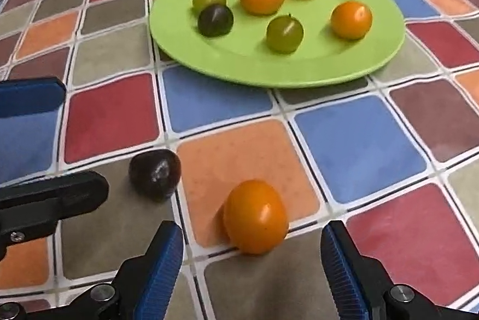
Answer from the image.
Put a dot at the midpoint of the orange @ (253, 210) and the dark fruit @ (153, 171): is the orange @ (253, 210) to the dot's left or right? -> right
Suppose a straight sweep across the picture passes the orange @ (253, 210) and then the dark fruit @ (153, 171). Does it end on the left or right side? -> left
